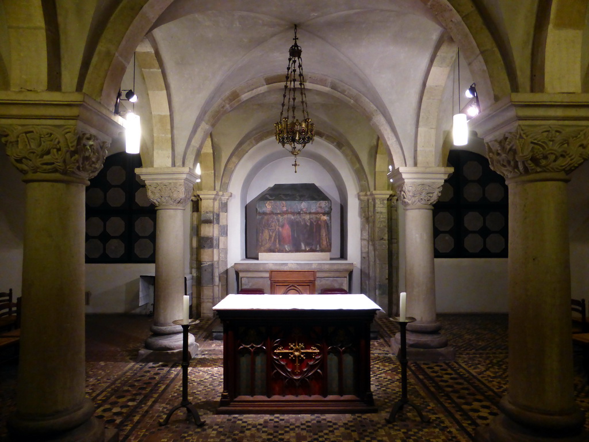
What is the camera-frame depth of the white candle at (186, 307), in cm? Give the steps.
Edge pixels: (186, 294), (185, 323)
Real span across the line of sight ≈ 27.4 cm
Apparent span = √((186 − 185)² + (323 − 294)²) = 29 px
Focal length ≈ 410 px
Depth = focal length × real span ÷ apparent span = 410 × 27.4 ÷ 29 = 387.4 cm
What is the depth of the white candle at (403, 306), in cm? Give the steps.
Edge pixels: (402, 292), (402, 321)
Real span across the line of sight ≈ 27.9 cm
Apparent span = 321 − 292 = 29 px
Depth = focal length × real span ÷ apparent span = 410 × 27.9 ÷ 29 = 394.4 cm
